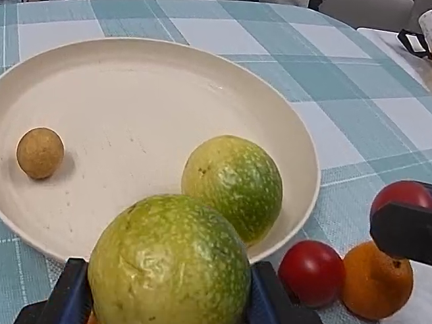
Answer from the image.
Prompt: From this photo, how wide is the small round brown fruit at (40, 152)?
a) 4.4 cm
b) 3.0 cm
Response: b) 3.0 cm

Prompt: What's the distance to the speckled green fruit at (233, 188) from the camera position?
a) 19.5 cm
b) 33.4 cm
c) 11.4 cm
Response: a) 19.5 cm

